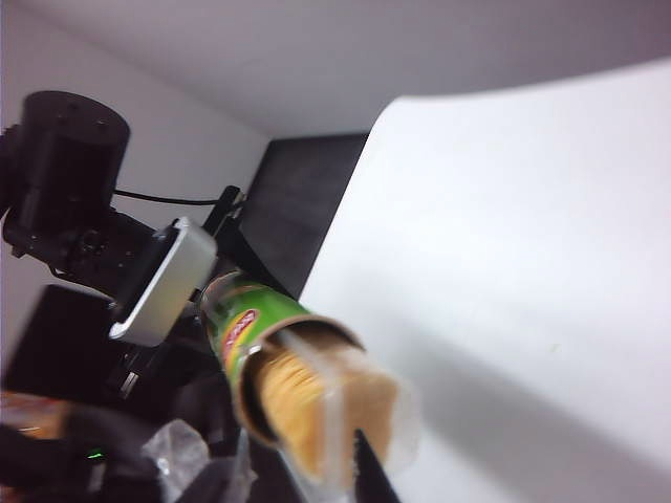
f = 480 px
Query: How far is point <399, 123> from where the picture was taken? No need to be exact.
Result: 642 mm or so.
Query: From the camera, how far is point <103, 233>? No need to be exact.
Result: About 327 mm from the camera.
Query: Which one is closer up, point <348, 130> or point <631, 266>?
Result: It's point <631, 266>.
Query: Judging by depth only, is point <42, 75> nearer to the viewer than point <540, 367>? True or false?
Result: false
